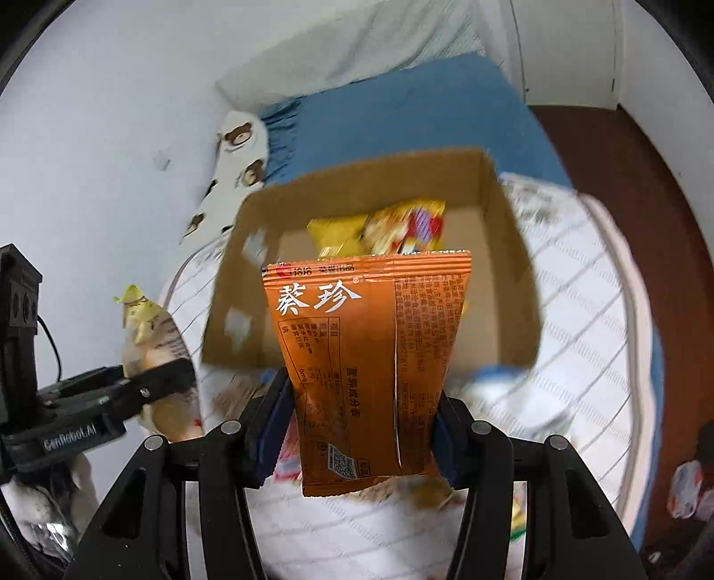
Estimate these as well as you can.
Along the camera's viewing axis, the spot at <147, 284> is 90 cm out.
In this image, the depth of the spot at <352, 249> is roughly 35 cm.
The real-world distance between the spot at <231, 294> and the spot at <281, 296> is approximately 29 cm.
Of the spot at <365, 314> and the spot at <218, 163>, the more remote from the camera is the spot at <218, 163>.
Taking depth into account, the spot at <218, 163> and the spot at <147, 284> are 70 cm apart.
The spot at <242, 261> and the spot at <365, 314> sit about 32 cm from each other.
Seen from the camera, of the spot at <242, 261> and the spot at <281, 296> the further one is the spot at <242, 261>.
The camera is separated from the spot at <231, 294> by 33 cm.
